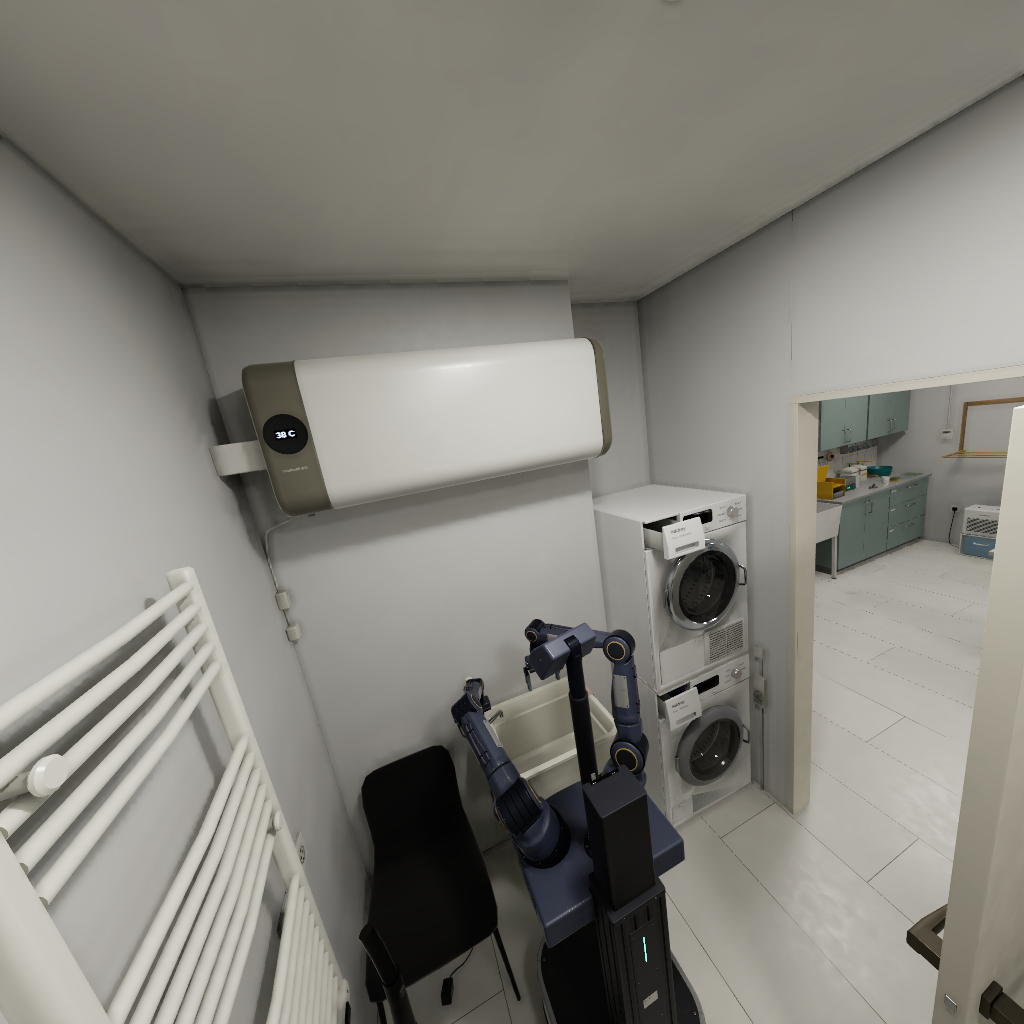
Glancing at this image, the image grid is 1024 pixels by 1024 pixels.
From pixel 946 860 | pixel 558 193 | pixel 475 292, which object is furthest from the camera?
pixel 946 860

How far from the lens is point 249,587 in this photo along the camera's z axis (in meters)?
1.201

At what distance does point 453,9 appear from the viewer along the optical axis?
55.3cm

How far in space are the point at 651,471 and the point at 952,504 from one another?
4886mm

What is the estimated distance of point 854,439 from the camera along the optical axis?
4.255 m

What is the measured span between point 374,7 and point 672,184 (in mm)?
896

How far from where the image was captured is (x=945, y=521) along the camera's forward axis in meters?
4.492

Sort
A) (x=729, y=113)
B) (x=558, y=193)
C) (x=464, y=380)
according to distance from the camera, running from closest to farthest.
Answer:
(x=729, y=113) → (x=558, y=193) → (x=464, y=380)

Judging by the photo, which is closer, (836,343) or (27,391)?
(27,391)

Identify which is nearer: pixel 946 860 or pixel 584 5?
pixel 584 5

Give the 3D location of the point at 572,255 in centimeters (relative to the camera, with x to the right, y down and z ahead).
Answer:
(23.8, -100.7, 143.0)

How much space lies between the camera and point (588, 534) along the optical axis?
6.247 feet

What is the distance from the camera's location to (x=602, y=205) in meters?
1.126

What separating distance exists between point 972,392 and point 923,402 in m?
0.394

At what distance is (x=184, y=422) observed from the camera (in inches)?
40.51

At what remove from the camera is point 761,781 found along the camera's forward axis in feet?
6.717

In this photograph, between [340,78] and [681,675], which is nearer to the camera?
[340,78]

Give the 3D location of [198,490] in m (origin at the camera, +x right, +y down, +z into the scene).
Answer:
(-0.877, -0.060, 1.019)

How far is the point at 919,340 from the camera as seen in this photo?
1.117 m

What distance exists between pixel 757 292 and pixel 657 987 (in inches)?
92.65

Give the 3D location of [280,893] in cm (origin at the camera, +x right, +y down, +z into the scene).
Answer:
(-60.8, 100.1, 95.6)

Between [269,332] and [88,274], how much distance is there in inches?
21.89

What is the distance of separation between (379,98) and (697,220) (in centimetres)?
115.2
